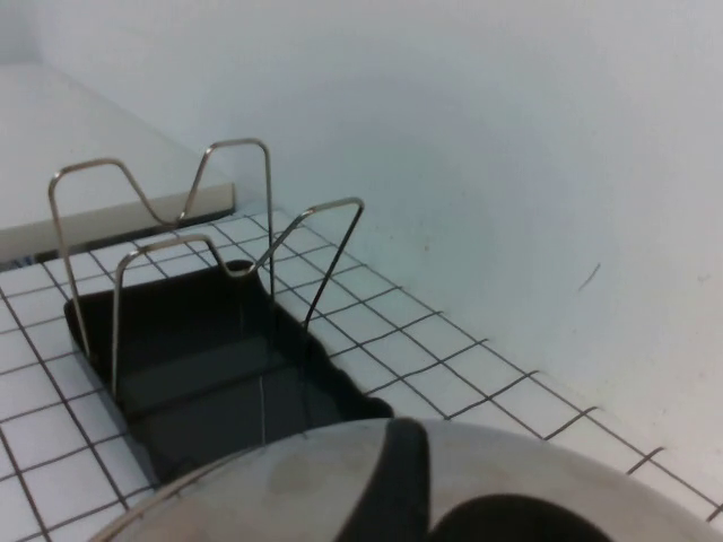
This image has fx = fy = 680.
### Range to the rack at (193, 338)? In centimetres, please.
53.4 cm

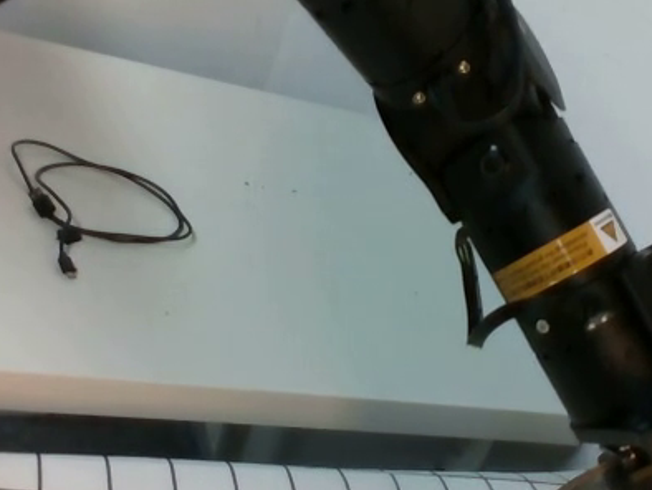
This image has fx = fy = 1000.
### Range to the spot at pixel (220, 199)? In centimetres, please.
88.9 cm

